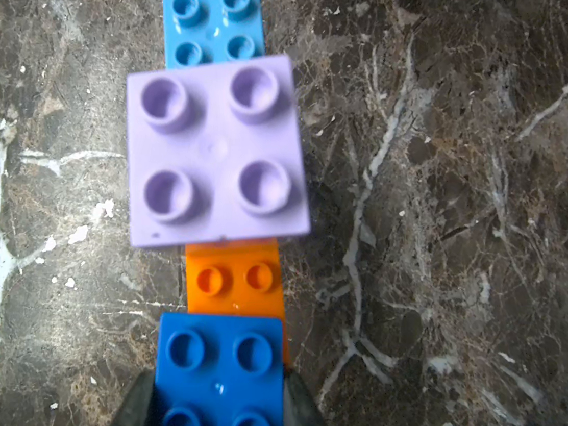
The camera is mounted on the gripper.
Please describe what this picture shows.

The picture shows light blue, lilac, orange and darker blue studded toy bricks arranged roughly in a line on a dark brown, marbled surface.

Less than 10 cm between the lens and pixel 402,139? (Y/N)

N

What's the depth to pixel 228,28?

I'd estimate 10.3 cm.

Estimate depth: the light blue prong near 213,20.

That's 10.3 cm.

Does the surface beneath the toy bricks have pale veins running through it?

Yes, the dark surface has pale veins running through it.

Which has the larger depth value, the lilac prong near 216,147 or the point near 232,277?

The farther one is the point near 232,277.

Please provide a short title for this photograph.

Colourful Toy Bricks on Marbled Stone

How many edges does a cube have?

A cube has twelve edges.

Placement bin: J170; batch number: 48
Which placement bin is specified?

The specified placement bin is J170.

